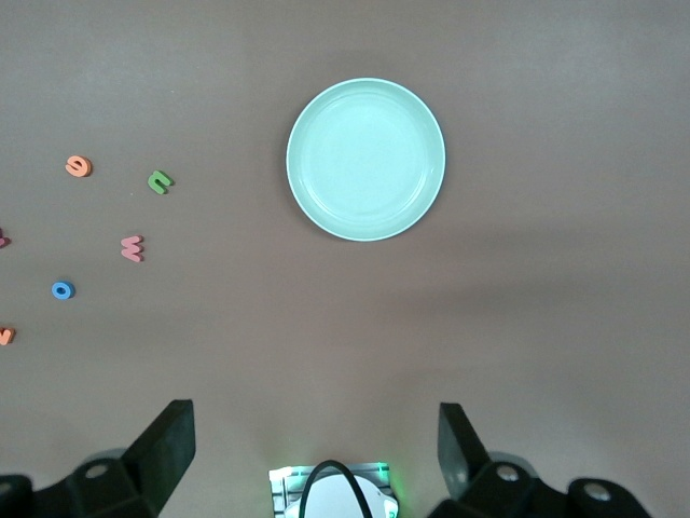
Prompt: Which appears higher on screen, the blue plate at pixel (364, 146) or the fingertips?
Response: the blue plate at pixel (364, 146)

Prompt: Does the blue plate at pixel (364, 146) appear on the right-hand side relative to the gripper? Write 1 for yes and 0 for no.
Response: 1

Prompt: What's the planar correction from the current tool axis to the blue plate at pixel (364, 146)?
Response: 0.036 meters right and 0.161 meters up

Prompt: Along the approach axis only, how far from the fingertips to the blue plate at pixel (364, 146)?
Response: 0.389 meters

